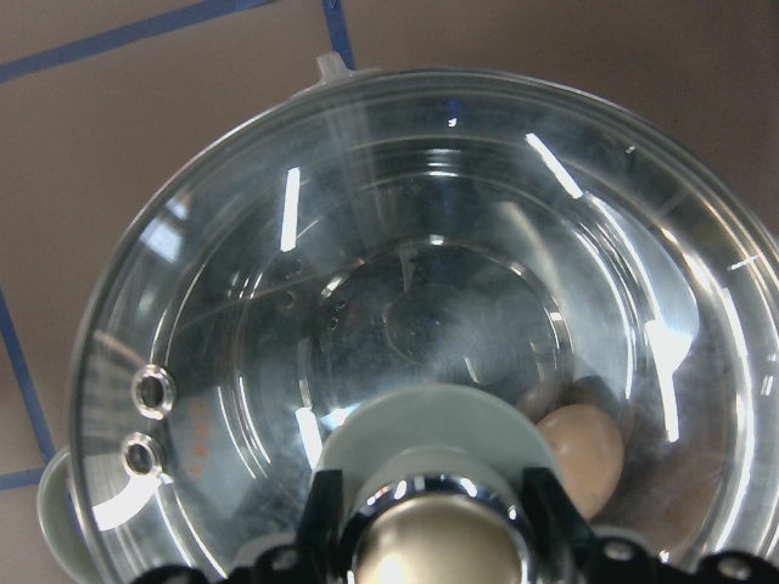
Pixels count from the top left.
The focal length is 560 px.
Find the gripper-frame vertical offset from the pointing axis to the lid near <371, 282>. Reply in plain English.
In the wrist view, the vertical jog that puts the tool tip in line with the lid near <371, 282> is 5.6 centimeters up.
Is the egg near <582, 437> on the left or right of the gripper as seen in the photo? Reply in plain English.
The lateral correction needed for the egg near <582, 437> is to the right.
How far does the hand need to go straight ahead to be even with the egg near <582, 437>? Reply in plain English.
Measured along the approach axis, the fingertips are short of the egg near <582, 437> by 6.3 centimeters.
Where's the lid near <371, 282> relative to the claw, left or right? Reply in plain English.
From the hand's current position, the lid near <371, 282> is to the left.
